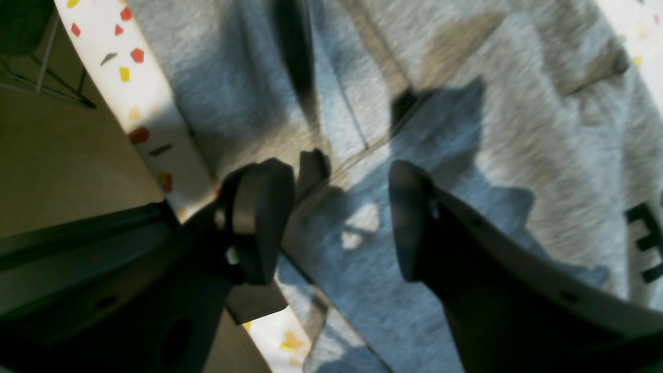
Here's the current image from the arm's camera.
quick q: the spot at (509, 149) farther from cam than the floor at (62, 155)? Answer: nope
